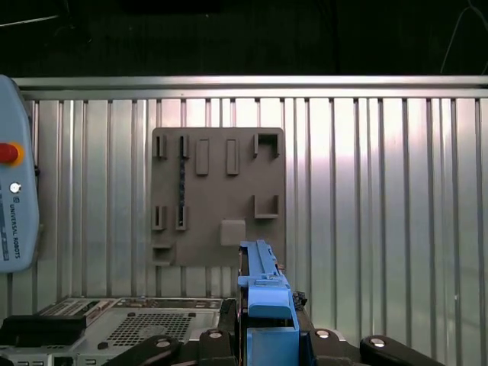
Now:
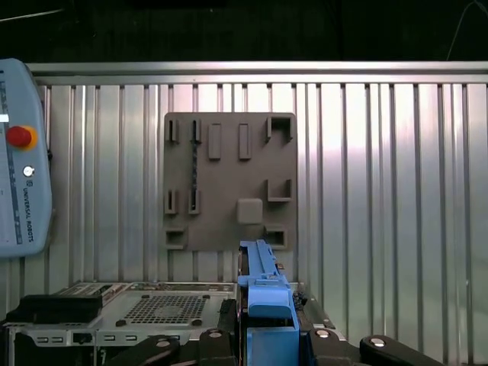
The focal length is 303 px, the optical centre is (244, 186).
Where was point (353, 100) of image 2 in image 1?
[341, 114]
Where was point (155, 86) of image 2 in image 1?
[144, 101]
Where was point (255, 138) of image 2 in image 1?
[243, 154]
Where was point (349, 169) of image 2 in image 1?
[338, 184]
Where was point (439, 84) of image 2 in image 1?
[428, 98]
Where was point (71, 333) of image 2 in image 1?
[52, 357]
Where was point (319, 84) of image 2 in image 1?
[307, 98]
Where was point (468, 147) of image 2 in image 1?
[457, 160]
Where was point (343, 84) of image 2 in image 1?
[331, 98]
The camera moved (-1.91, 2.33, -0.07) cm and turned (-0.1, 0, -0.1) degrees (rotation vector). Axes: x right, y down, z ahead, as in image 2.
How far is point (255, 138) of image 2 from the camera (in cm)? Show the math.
Same point in image 1: (243, 154)
Lens distortion: small
With the camera's turn undone = (243, 154) rotated by (0.1, 0, 0.1) degrees = (243, 153)
Shift in y = 153 − 138 = 15 px
Pixels from centre = 153 − 186 = -33 px
Depth = (focal length × move down − pixels from centre × move ahead) ÷ shift = (303 × 2.33 − (-33) × (-0.07)) ÷ 15 = (705.99 − 2.31) ÷ 15 = 703.68 ÷ 15 = 46.9 cm
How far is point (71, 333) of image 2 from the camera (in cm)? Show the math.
Same point in image 1: (52, 357)
Lens distortion: small
With the camera's turn undone = (52, 357) rotated by (0.1, 0, 0.1) degrees = (52, 356)
Shift in y = 356 − 333 = 23 px
Pixels from centre = 356 − 186 = 170 px
Depth = (focal length × move down − pixels from centre × move ahead) ÷ shift = (303 × 2.33 − 170 × (-0.07)) ÷ 23 = (705.99 − (-11.9)) ÷ 23 = 717.89 ÷ 23 = 31.2 cm
